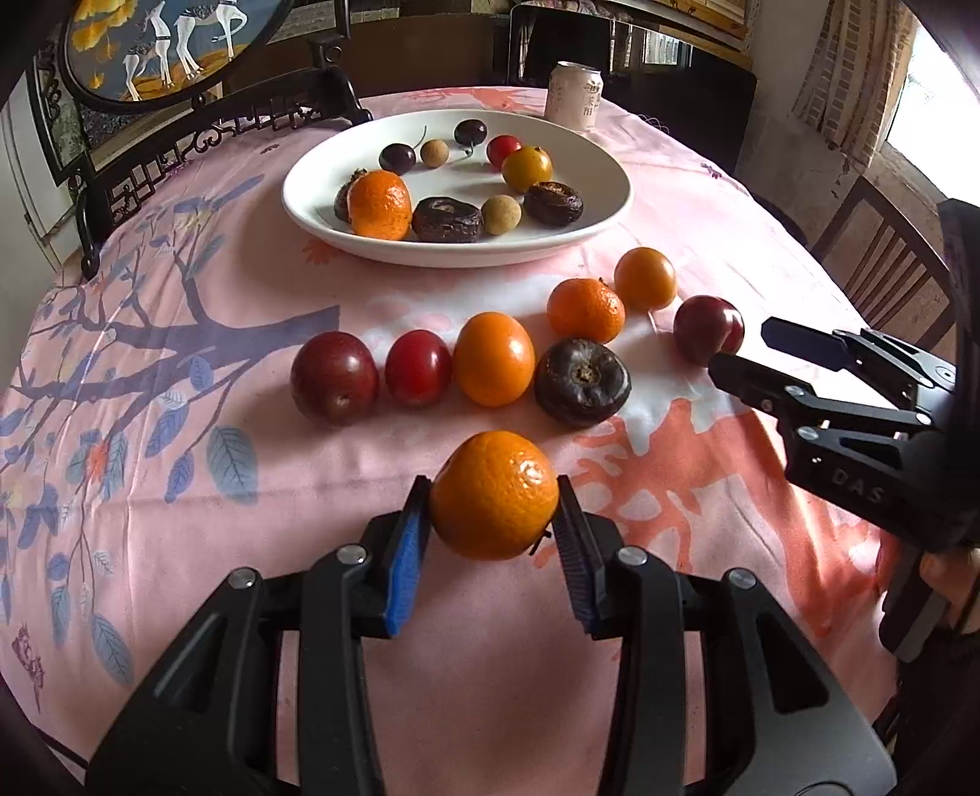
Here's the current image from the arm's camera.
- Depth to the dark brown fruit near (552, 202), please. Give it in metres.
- 0.220 m.
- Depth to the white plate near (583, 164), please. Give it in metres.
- 0.275 m.
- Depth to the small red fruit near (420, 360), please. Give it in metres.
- 0.148 m.
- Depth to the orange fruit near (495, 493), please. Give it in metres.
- 0.096 m.
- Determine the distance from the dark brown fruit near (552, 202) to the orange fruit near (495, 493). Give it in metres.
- 0.196 m.
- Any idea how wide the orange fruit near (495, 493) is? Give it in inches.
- 1.3 in.
